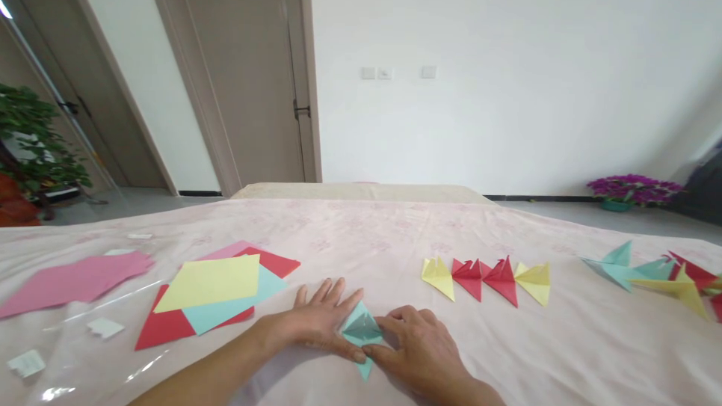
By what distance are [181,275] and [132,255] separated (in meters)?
0.17

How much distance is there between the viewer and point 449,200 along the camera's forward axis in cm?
89.8

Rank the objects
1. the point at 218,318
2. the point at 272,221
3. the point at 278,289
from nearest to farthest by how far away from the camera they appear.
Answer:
the point at 218,318, the point at 278,289, the point at 272,221

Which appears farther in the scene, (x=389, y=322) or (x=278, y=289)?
(x=278, y=289)

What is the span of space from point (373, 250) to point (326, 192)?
1.582 ft

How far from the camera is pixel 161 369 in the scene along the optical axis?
264 mm

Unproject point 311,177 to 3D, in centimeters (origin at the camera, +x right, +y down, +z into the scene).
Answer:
(-48.5, -32.8, 228.1)

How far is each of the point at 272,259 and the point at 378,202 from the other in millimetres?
469

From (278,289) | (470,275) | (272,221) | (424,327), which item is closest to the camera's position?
(424,327)

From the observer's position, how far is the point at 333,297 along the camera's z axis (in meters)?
0.38

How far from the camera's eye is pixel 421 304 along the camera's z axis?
38.7 centimetres

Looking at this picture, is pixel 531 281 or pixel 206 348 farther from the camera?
pixel 531 281

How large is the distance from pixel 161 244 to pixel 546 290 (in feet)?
2.74

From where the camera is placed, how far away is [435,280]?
44.5 centimetres

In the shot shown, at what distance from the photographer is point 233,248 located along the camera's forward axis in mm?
537

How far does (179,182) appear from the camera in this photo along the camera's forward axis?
2.01 metres

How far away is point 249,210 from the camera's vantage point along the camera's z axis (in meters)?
0.75

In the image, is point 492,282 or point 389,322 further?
point 492,282

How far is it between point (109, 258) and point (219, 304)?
32.5cm

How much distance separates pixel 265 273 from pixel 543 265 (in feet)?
1.75

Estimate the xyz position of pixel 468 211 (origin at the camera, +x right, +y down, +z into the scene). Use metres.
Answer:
(0.364, 0.042, 0.799)

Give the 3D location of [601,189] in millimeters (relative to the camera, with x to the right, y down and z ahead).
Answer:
(2038, -145, 2053)

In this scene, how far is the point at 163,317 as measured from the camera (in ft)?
1.12
